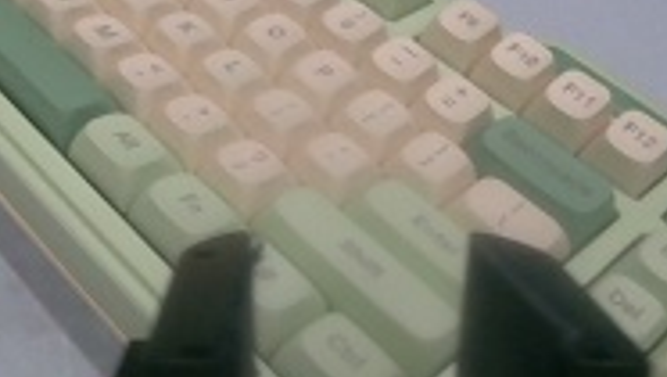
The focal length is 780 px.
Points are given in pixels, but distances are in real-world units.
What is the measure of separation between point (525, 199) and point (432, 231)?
29 millimetres

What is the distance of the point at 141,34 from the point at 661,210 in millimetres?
141

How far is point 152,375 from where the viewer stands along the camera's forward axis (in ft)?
0.235

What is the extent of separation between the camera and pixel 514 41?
220 millimetres

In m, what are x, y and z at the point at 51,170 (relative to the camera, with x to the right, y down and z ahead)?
(-0.064, -0.004, 0.175)

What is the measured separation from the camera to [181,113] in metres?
0.184

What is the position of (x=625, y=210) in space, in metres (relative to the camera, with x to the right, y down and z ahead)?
(0.072, 0.006, 0.196)

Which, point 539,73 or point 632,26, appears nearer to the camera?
point 539,73

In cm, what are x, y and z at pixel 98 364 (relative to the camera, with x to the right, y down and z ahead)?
(-5.1, 3.8, 16.5)

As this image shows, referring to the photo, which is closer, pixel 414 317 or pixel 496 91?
pixel 414 317

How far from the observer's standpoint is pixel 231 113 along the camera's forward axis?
0.194 metres

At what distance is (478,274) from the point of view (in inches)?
3.93

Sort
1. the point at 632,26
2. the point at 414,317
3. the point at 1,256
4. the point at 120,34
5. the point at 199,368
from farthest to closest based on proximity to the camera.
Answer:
1. the point at 632,26
2. the point at 120,34
3. the point at 1,256
4. the point at 414,317
5. the point at 199,368

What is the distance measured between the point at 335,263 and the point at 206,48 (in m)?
0.076

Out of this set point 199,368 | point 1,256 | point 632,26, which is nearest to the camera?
point 199,368

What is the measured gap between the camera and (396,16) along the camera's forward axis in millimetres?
234

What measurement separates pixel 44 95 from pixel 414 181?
88 millimetres

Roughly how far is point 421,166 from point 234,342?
0.115 m

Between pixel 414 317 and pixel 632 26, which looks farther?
pixel 632 26

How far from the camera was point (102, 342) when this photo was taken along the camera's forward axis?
169mm

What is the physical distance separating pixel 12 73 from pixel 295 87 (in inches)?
2.73

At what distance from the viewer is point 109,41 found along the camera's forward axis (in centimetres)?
19.8

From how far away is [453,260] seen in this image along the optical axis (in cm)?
16.8
